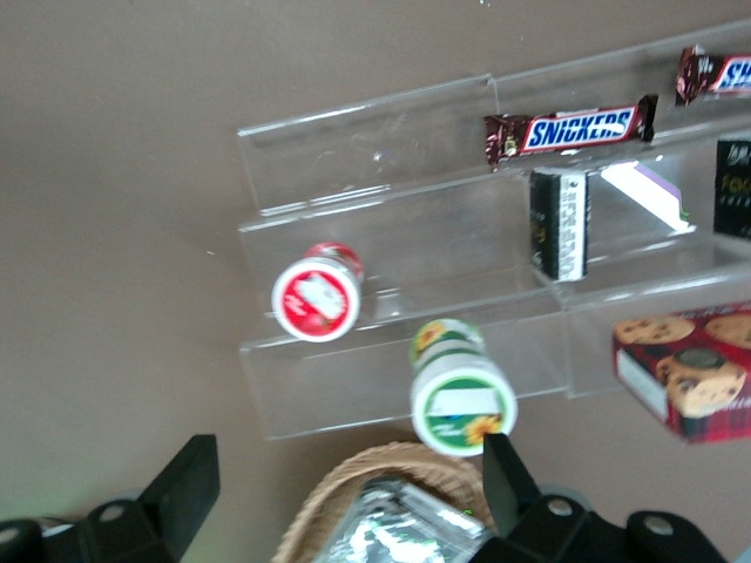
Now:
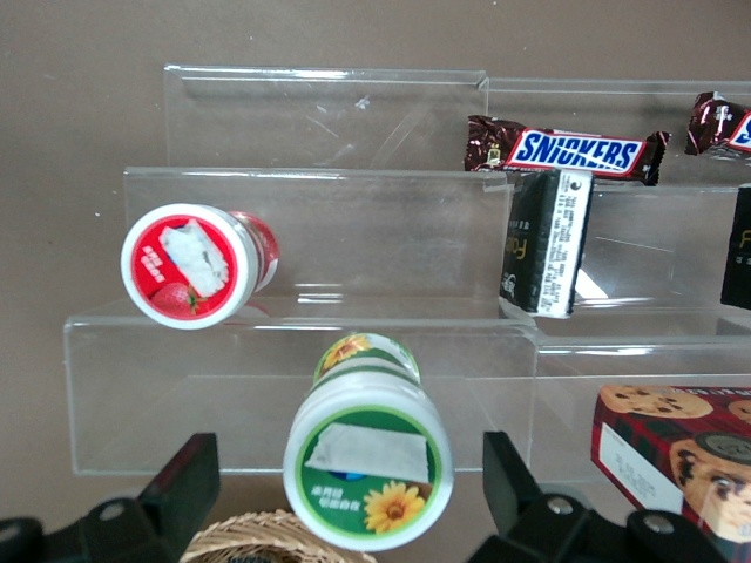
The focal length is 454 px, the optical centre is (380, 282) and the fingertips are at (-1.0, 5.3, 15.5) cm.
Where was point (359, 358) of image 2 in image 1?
[442, 342]
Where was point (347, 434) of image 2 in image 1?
[447, 395]
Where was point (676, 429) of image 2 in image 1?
[662, 351]
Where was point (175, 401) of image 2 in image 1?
[323, 384]
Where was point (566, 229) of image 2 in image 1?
[571, 217]
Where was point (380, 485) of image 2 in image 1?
[472, 418]
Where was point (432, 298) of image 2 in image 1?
[481, 275]
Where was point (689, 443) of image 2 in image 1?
[668, 360]
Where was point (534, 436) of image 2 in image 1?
[572, 364]
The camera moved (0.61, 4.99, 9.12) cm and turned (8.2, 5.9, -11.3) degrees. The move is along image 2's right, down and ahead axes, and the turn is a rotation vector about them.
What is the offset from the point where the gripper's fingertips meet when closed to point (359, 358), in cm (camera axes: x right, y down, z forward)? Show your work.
Match in image 1: (442, 342)
Lens distortion: small
Corrected for the turn = (442, 342) rotated by (-8.2, -5.9, 11.3) degrees = (377, 416)
Shift in y = 416 - 358 = 58 px
Pixels from centre = 416 - 282 = 134 px
Depth = (focal length * move down - pixels from centre * move ahead) / shift = (454 * 4.99 - 134 * 9.12) / 58 = (2265.46 - 1222.08) / 58 = 1043.38 / 58 = 18.0 cm
Right of the camera = (x - centre x) * depth / focal length = (359 - 380) * 18.0 / 454 = -0.8 cm
Down from the camera = (y - centre y) * depth / focal length = (358 - 282) * 18.0 / 454 = 3.0 cm
From the fingertips = (right, down, depth) - fingertips = (-0.8, 3.0, 18.0) - (-1.0, 5.3, 15.5) = (0.2, -2.3, 2.5) cm
Between the fingers? no
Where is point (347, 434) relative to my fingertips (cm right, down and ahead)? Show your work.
Match in image 1: (447, 395)
Lens distortion: small
Corrected for the turn = (447, 395) rotated by (-8.2, -5.9, 11.3) degrees = (371, 473)
Shift in y = 473 - 434 = 39 px
Pixels from centre = 473 - 282 = 191 px
Depth = (focal length * move down - pixels from centre * move ahead) / shift = (454 * 4.99 - 191 * 9.12) / 39 = (2265.46 - 1741.92) / 39 = 523.54 / 39 = 13.4 cm
Right of the camera = (x - centre x) * depth / focal length = (347 - 380) * 13.4 / 454 = -1.0 cm
Down from the camera = (y - centre y) * depth / focal length = (434 - 282) * 13.4 / 454 = 4.5 cm
From the fingertips = (right, down, depth) - fingertips = (-1.0, 4.5, 13.4) - (-1.0, 5.3, 15.5) = (0.0, -0.8, -2.1) cm
Between the fingers? yes
